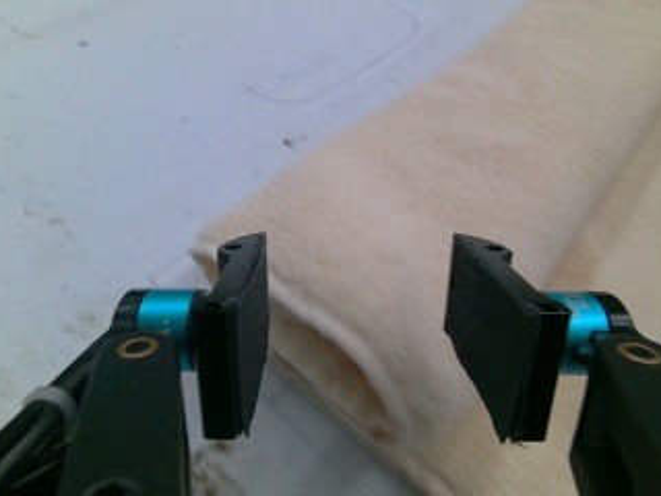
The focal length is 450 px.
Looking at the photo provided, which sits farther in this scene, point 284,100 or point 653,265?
point 284,100

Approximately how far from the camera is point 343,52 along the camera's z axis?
28.7cm

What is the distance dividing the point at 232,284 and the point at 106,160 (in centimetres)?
17.0

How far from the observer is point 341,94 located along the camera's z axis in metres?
0.261

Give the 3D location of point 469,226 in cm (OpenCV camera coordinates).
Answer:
(5.4, -0.8, 17.6)

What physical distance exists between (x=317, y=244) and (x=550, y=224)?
0.315 ft

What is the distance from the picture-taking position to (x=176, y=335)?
7.6cm

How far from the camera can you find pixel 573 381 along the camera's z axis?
169 mm

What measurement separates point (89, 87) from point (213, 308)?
230 mm

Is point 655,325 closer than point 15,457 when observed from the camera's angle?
No

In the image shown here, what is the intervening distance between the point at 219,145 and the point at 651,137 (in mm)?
244

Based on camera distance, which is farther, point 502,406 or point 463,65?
point 463,65

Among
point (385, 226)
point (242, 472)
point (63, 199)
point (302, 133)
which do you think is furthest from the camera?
point (302, 133)

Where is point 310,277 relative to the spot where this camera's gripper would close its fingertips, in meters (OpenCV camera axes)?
(-0.012, 0.002, 0.034)

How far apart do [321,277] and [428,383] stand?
4.6cm

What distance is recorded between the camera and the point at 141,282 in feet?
0.582

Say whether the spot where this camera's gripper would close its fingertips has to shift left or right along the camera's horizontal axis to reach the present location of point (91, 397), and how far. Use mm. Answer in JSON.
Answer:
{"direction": "left", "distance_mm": 36}

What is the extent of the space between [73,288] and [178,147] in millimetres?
87

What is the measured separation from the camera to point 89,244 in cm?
18.6

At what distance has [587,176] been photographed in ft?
0.647

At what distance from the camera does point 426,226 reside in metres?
0.173

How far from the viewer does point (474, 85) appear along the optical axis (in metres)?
0.228

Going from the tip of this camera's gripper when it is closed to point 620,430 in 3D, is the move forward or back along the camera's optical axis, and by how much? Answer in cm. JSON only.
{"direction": "back", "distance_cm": 5.5}

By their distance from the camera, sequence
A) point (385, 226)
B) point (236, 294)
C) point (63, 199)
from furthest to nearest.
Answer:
point (63, 199)
point (385, 226)
point (236, 294)

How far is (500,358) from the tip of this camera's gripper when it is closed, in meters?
0.042

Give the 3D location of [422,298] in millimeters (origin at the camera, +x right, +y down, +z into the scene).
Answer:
(30, 17, 148)

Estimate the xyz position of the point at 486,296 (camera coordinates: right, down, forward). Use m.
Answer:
(0.031, 0.010, 0.089)
